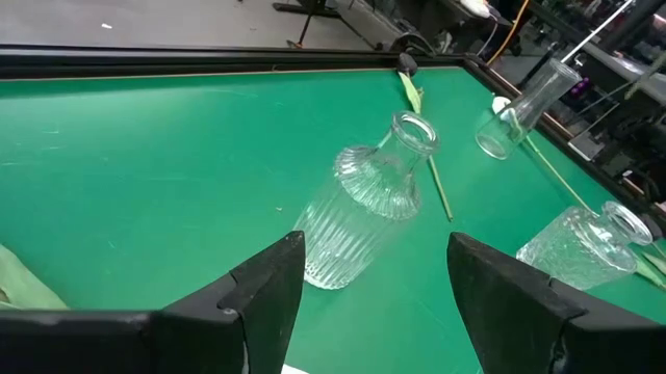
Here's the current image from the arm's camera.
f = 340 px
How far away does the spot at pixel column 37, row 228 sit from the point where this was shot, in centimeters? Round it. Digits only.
18
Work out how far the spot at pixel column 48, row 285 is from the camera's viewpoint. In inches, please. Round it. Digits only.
7
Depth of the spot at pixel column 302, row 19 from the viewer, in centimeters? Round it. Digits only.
268
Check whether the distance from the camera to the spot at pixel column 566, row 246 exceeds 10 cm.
yes
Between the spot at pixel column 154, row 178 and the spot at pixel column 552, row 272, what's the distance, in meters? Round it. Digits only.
0.35
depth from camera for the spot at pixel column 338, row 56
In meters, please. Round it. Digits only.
0.46
